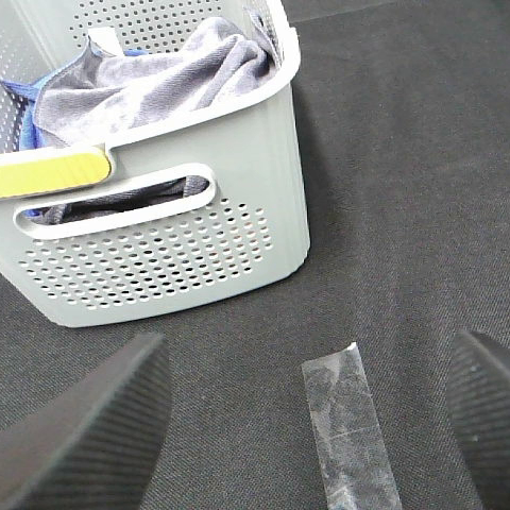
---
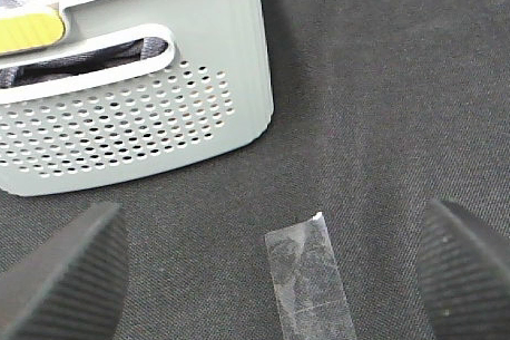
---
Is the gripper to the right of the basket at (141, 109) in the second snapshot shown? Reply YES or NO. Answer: YES.
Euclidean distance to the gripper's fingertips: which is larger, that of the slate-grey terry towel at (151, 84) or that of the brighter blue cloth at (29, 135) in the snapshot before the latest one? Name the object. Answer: The brighter blue cloth.
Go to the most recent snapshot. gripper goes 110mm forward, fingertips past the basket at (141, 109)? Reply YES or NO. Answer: NO.
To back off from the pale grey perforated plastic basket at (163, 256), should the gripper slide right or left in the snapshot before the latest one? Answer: Right.
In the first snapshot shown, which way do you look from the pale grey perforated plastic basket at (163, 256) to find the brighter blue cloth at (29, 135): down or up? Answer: Up.
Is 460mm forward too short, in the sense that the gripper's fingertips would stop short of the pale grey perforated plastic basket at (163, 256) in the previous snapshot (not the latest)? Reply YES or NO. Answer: NO.
